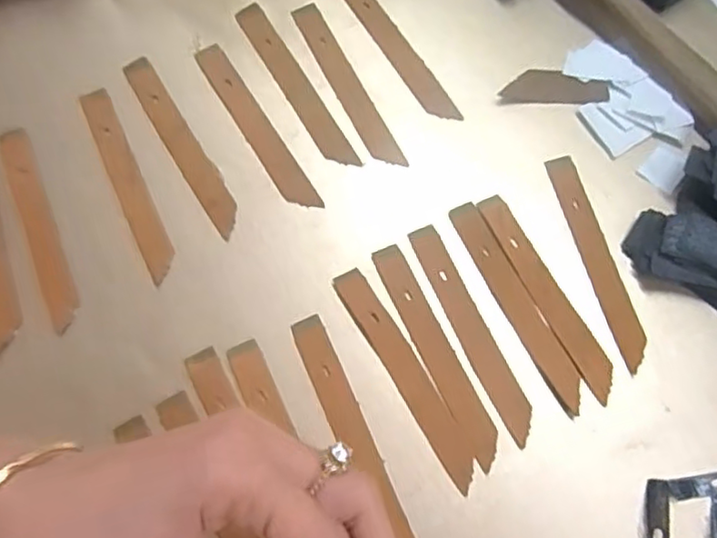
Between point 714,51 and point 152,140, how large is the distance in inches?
13.83

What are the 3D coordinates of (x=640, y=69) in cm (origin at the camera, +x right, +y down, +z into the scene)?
(17.2, -12.2, 37.4)

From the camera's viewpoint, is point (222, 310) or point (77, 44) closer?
point (222, 310)

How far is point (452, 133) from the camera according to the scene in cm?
37.0

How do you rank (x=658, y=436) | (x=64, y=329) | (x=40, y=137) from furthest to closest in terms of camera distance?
(x=40, y=137)
(x=64, y=329)
(x=658, y=436)

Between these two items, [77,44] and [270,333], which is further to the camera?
[77,44]

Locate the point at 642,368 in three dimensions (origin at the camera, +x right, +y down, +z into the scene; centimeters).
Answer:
(14.9, 5.2, 32.1)

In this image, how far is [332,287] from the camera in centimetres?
34.4

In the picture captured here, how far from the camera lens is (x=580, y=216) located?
35.1cm

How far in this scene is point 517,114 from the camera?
37.1 cm

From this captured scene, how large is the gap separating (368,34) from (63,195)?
0.664 feet

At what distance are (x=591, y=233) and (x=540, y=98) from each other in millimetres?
89

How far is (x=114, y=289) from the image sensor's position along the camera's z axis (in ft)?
1.146

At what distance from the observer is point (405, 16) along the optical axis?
15.39 inches

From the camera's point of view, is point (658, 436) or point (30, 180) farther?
point (30, 180)

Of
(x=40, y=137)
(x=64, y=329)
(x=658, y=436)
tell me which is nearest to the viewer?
(x=658, y=436)

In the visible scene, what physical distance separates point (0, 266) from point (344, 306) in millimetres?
188

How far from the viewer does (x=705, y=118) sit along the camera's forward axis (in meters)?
0.354

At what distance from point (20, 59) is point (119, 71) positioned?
0.205 ft

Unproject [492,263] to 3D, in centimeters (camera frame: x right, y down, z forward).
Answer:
(7.3, -0.3, 34.2)

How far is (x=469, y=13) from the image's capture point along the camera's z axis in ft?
1.298

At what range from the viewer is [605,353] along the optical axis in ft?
1.061

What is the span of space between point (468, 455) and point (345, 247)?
0.419 feet
